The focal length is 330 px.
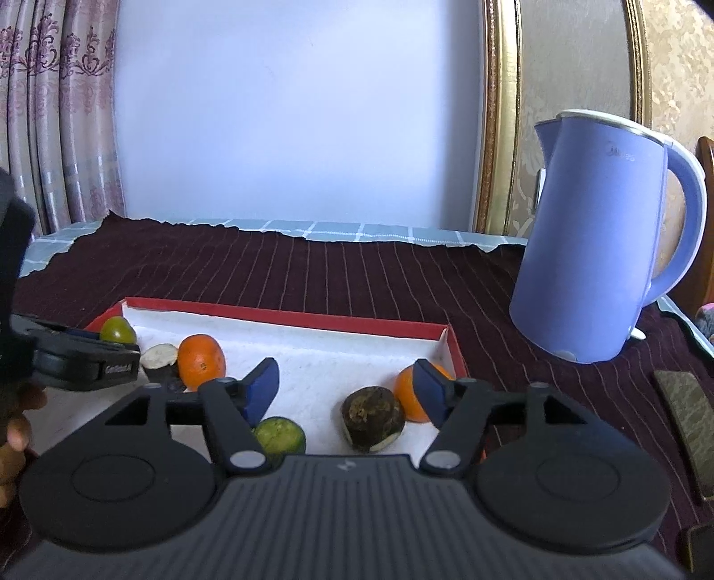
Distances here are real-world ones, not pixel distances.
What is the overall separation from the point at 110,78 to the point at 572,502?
1.433 metres

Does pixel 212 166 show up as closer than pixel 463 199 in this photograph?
No

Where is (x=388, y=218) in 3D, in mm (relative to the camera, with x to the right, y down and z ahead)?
(107, -166, 831)

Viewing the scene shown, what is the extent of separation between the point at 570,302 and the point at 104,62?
1490mm

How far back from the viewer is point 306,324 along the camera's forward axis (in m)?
0.269

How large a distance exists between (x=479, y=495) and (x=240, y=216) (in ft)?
3.218

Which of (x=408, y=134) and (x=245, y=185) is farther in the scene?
(x=245, y=185)

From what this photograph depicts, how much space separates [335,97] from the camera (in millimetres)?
723

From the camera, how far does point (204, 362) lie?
21.2cm

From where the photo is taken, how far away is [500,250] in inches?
18.86

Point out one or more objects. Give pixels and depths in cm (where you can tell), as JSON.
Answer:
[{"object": "blue electric kettle", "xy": [603, 241], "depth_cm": 22.1}, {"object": "tray", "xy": [286, 315], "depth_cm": 27.0}, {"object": "green fruit", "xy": [279, 435], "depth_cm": 16.7}, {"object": "dark brown fruit", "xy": [373, 420], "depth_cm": 18.3}, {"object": "small orange", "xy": [408, 393]}]

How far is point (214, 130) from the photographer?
0.834 metres

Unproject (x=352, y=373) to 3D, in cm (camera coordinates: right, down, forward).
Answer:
(0.5, 7.0, 25.3)

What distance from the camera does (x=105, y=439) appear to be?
0.171 feet

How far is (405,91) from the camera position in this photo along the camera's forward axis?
2.214 ft

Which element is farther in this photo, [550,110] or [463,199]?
[463,199]

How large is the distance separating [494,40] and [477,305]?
0.537 meters

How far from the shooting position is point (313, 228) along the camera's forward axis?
598 mm
